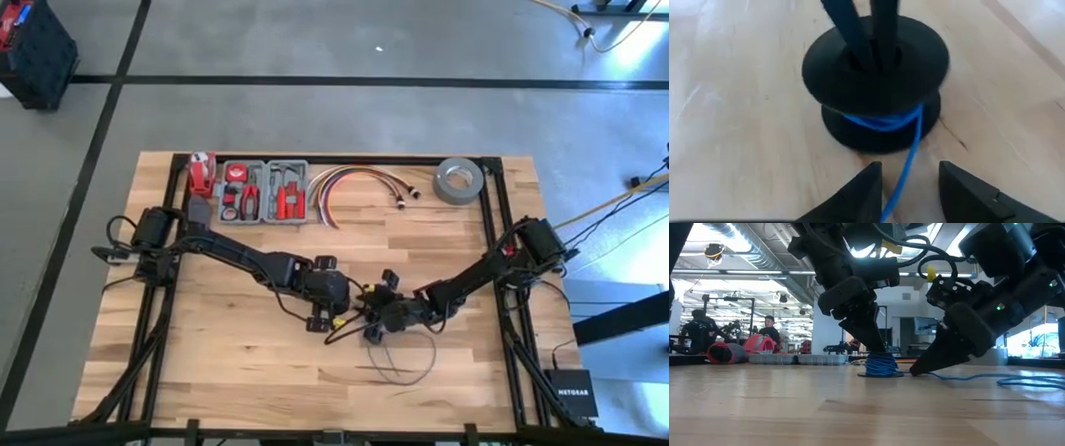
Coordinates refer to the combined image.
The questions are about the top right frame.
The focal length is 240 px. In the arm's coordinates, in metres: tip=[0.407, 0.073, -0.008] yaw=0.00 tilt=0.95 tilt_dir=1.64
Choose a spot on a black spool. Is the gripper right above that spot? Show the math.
Black spool: pixel (876, 70)
Going straight down, the gripper lands at: (913, 176)
Error right in the image ≈ -0.014 m
Error up in the image ≈ 0.036 m
Image right, in the arm's axes = (cos(yaw), sin(yaw)) = (cos(0.00), sin(0.00)) = (1.000, 0.000)
Image up, in the arm's axes = (-sin(yaw), cos(yaw)) = (0.000, 1.000)
Move = error right × image right + error up × image up = -0.014 × (1.000, 0.000) + 0.036 × (0.000, 1.000) = (-0.014, 0.036) m
New position = tip + move = (0.407, 0.073) + (-0.014, 0.036) = (0.393, 0.109) m
Distance to move = √((-0.014)² + 0.036²) = 0.039 m
Lined up (within 0.02 m)? 0.039 ≥ 0.02, so no
